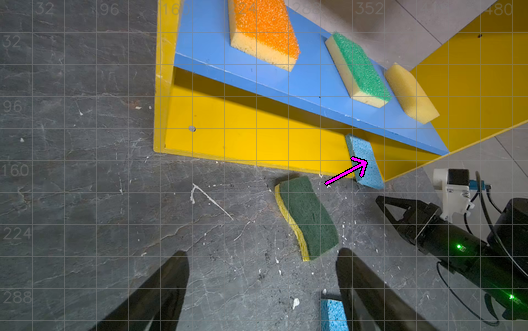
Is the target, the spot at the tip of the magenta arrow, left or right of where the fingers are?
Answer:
right
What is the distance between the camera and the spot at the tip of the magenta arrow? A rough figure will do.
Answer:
approximately 422 millimeters
